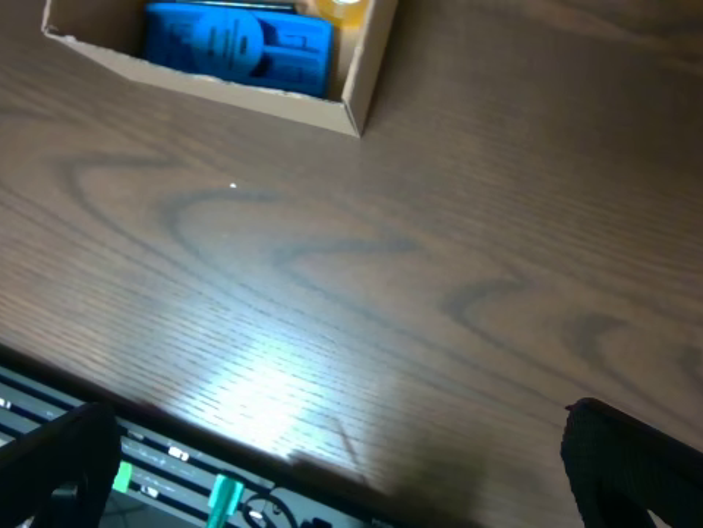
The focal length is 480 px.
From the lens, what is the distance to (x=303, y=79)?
338 mm

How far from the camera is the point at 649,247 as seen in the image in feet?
1.14

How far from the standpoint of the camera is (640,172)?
1.132 ft

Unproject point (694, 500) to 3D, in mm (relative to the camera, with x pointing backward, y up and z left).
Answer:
(-63, -31, -45)

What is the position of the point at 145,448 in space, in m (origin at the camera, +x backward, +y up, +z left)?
(-0.372, -0.146, 0.164)

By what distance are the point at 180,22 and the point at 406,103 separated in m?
0.18

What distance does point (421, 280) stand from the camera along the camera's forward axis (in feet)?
1.19

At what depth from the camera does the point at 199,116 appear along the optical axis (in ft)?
1.21

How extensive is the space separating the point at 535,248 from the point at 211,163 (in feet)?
0.84

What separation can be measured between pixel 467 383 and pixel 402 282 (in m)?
0.09

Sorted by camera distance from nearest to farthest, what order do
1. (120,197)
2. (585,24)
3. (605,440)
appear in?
(605,440)
(585,24)
(120,197)

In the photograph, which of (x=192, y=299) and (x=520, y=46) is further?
(x=192, y=299)

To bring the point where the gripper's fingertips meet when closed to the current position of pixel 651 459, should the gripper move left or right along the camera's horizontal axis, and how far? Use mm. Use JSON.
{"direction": "right", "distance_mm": 48}

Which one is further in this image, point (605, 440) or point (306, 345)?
point (306, 345)

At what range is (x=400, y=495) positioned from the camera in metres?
0.38

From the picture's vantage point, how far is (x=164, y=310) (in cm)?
38.3

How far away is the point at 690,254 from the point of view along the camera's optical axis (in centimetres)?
34.6

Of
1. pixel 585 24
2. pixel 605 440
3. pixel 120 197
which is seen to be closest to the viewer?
pixel 605 440

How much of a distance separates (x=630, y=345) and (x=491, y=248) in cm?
12.4

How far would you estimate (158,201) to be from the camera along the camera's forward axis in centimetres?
37.7

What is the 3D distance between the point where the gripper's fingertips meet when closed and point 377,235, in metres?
0.28

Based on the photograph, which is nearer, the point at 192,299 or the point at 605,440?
the point at 605,440

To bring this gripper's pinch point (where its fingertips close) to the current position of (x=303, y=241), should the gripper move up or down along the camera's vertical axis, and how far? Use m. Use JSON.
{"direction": "up", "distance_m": 0.052}

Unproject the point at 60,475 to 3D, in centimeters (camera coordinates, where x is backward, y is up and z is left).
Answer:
(-7.5, -3.5, 4.7)

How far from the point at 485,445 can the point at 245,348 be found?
0.20 metres

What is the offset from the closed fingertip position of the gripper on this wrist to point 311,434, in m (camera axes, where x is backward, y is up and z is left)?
(-0.285, -0.102, 0.029)

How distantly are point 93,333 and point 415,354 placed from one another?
26.7 cm
